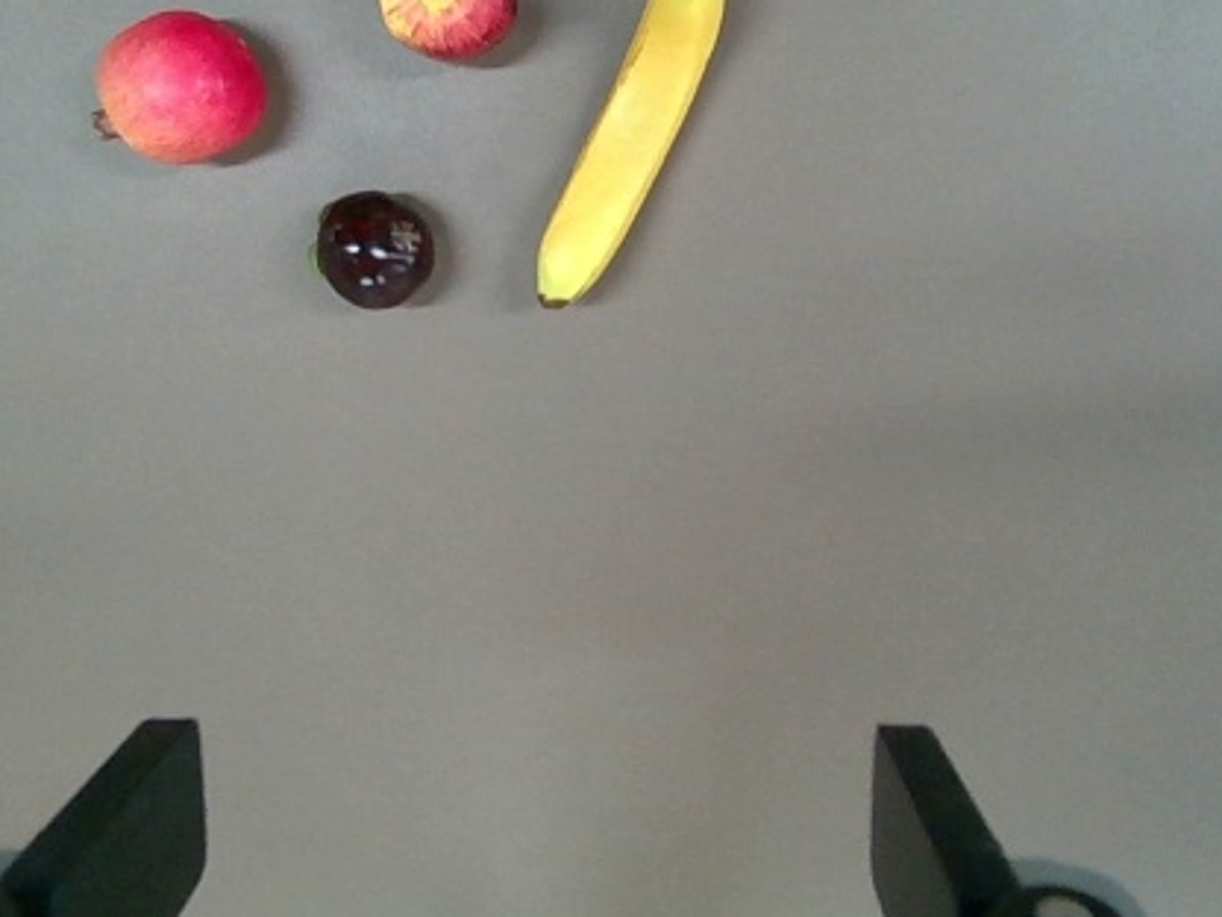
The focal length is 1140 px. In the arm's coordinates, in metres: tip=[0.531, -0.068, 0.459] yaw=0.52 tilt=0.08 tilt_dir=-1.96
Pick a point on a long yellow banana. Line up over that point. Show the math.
Long yellow banana: pixel (674, 45)
Going straight down, the gripper lands at: (641, 353)
Error right in the image ~ 0.020 m
Error up in the image ~ 0.157 m
Image right, in the arm's axes = (cos(yaw), sin(yaw)) = (cos(0.52), sin(0.52)) = (0.868, 0.497)
Image up, in the arm's axes = (-sin(yaw), cos(yaw)) = (-0.497, 0.868)
Move = error right * image right + error up * image up = 0.020 * (0.868, 0.497) + 0.157 * (-0.497, 0.868) = (-0.061, 0.146) m
Target = tip + move = (0.531, -0.068) + (-0.061, 0.146) = (0.470, 0.078) m
Distance to move = sqrt((-0.061)**2 + 0.146**2) = 0.158 m
Already lined up (within 0.02 m)? 0.158 >= 0.02, so no
